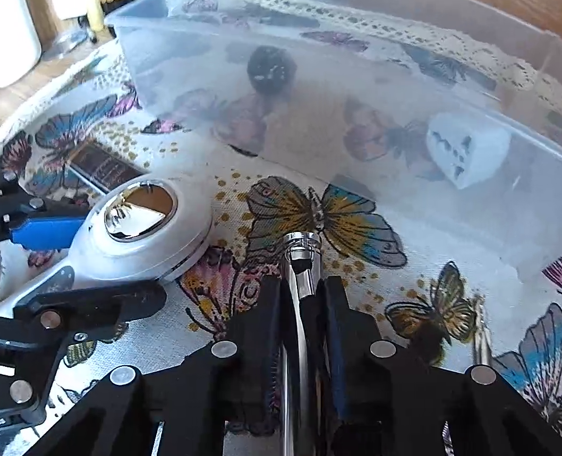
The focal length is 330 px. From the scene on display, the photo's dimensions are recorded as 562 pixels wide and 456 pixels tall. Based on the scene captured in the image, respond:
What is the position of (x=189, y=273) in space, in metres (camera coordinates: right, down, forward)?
(-0.040, 0.020, 0.138)

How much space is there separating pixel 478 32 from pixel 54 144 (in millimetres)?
324

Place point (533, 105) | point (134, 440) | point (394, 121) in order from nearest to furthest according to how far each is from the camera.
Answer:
point (134, 440) → point (394, 121) → point (533, 105)

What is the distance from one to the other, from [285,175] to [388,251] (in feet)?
0.206

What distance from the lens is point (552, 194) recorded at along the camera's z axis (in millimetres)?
90

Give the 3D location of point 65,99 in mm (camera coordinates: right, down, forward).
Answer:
(-177, -100, 209)

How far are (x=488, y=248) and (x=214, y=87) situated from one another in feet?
0.500

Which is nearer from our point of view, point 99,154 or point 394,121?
point 394,121

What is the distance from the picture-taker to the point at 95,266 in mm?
111

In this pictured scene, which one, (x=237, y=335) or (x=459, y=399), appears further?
(x=237, y=335)

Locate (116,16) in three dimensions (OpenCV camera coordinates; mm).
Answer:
(-92, -112, 134)

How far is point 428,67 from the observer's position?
0.725ft

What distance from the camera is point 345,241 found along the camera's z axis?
0.467 feet

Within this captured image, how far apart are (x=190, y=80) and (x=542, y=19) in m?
0.344

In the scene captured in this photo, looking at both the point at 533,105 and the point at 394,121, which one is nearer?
the point at 394,121

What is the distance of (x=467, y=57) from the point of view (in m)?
0.227

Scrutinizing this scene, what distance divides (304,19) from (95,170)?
226 mm

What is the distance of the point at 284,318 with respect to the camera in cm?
11.1

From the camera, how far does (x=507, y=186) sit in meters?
0.102

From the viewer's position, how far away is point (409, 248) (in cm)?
14.0

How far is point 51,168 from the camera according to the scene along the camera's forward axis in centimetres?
17.4

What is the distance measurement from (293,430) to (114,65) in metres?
0.294

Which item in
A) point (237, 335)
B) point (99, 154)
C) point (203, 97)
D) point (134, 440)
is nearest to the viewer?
point (134, 440)
